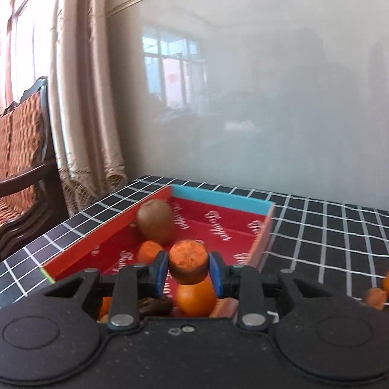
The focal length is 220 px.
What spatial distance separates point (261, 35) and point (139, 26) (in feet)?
1.12

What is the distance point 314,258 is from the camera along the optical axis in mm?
254

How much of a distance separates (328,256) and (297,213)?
4.78 inches

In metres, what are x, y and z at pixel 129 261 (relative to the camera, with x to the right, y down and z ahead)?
(-0.085, 0.087, 0.271)

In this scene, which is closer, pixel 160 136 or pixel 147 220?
pixel 147 220

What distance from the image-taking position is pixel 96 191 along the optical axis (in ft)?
2.03

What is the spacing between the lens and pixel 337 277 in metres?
0.21

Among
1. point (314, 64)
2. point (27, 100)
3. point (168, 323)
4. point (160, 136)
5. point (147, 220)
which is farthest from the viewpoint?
point (27, 100)

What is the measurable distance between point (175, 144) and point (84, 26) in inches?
18.14

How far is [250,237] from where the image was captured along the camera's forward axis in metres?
0.31

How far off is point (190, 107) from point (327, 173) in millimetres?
348

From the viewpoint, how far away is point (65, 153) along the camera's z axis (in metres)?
0.56

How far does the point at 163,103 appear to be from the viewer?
54.3 cm

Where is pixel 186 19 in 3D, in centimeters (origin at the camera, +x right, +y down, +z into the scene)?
(-1.5, -42.7, 41.8)

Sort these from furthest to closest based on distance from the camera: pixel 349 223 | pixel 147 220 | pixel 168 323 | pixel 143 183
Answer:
pixel 143 183
pixel 349 223
pixel 147 220
pixel 168 323

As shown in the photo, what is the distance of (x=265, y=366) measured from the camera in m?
0.04

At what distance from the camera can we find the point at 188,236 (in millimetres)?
320

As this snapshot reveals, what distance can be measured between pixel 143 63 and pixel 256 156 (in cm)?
39.0

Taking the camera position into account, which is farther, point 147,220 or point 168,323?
point 147,220

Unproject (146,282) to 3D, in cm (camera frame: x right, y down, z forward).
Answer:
(-2.0, 3.6, 8.6)

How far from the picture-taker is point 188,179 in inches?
23.25

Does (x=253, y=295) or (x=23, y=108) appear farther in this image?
(x=23, y=108)

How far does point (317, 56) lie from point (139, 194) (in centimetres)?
47.9
